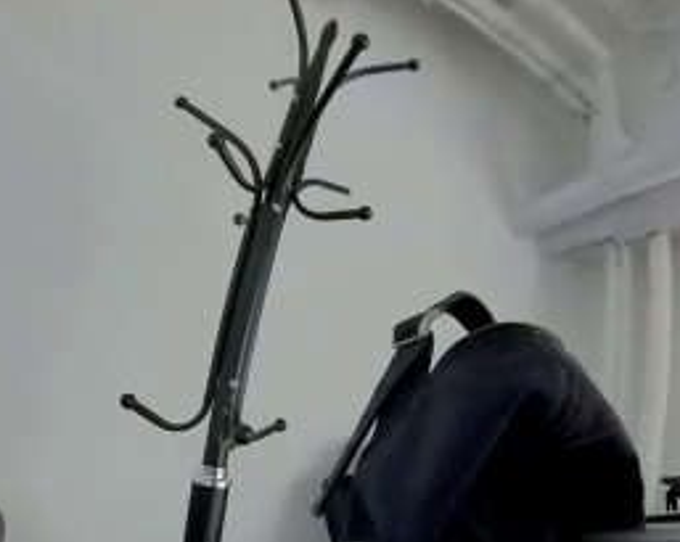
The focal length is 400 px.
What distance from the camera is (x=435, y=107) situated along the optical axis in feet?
5.573

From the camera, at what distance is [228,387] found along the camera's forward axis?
47.8 cm

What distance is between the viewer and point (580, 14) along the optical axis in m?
1.734

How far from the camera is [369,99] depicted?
1.566 meters

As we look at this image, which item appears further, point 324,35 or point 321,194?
point 321,194

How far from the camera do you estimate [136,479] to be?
93.6cm

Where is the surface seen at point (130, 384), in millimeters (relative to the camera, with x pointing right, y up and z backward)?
(-572, -288, -1005)

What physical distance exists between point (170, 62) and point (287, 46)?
0.439 m

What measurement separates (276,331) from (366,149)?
75.9 cm

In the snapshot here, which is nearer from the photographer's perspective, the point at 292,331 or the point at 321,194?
the point at 292,331

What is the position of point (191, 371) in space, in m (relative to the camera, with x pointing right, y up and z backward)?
(-0.419, -0.269, -1.073)

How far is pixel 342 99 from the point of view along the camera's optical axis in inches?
59.81

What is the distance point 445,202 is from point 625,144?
76.4 cm

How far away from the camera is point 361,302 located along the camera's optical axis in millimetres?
1321

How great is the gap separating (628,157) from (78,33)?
1.984m

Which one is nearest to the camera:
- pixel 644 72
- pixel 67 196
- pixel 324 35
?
pixel 324 35

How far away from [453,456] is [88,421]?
1.149m

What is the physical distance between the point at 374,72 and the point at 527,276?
130.7 cm

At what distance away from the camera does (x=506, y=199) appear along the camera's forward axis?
174.1 cm

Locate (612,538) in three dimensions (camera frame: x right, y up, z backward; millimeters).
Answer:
(96, -92, -101)

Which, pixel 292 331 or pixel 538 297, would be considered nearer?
pixel 292 331

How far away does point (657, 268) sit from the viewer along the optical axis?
1.294 metres

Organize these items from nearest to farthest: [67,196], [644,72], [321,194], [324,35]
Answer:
1. [324,35]
2. [67,196]
3. [321,194]
4. [644,72]
